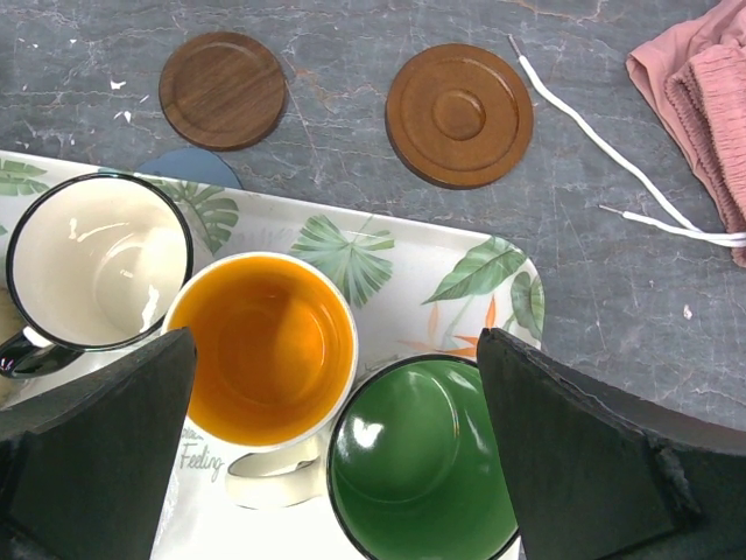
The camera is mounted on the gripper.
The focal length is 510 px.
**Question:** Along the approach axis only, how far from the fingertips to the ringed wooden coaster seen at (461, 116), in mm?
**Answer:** 249 millimetres ahead.

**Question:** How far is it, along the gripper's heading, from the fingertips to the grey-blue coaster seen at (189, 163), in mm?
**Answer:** Roughly 208 millimetres.

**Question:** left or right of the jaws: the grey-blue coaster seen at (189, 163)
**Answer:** Looks like left.

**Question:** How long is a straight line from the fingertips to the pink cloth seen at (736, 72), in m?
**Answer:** approx 0.378 metres

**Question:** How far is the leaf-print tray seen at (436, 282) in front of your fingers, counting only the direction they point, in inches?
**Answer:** It's 5.6 inches.

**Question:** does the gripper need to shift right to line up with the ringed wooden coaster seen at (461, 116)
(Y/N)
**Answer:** Y

